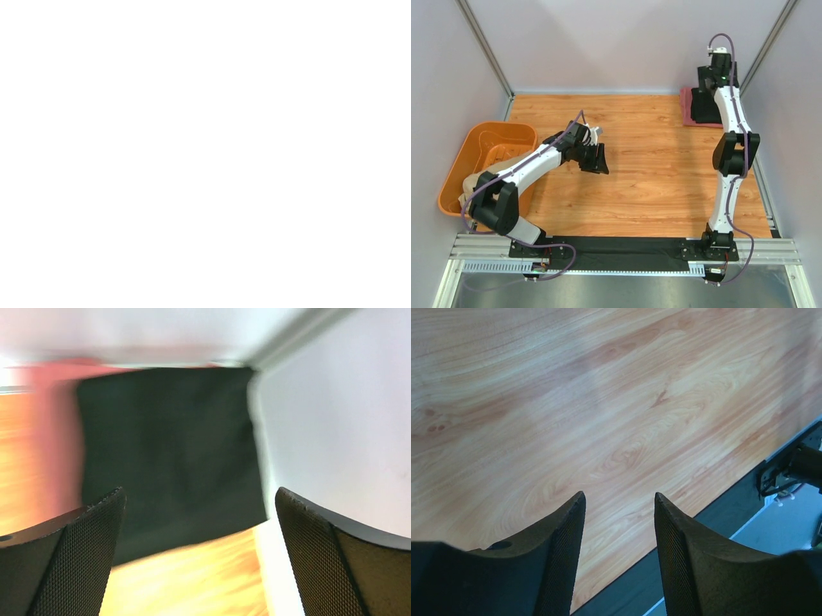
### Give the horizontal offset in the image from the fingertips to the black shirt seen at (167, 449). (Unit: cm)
4.2 centimeters left

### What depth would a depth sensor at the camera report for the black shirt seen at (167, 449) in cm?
approximately 30.3 centimeters

